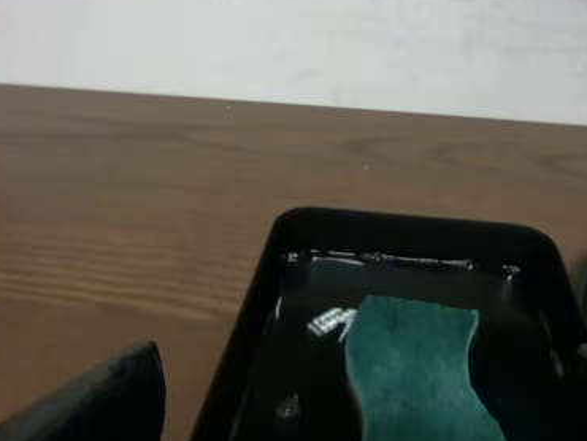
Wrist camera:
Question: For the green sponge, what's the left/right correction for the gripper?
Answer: That's 30 mm to the right.

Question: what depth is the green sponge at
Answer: About 231 mm from the camera.

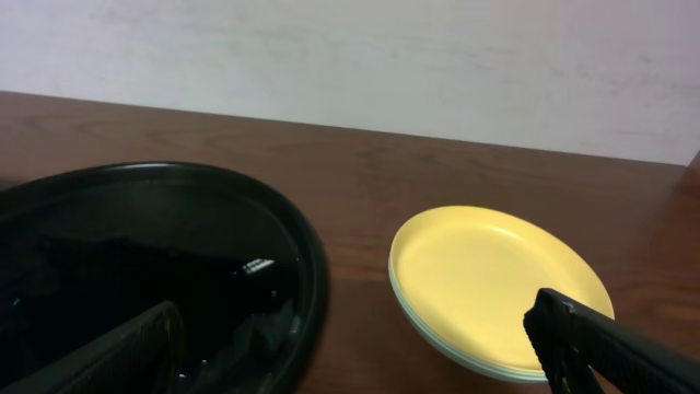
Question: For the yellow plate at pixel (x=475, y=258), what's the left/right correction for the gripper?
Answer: That's 127 mm to the right.

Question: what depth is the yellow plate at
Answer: About 353 mm from the camera.

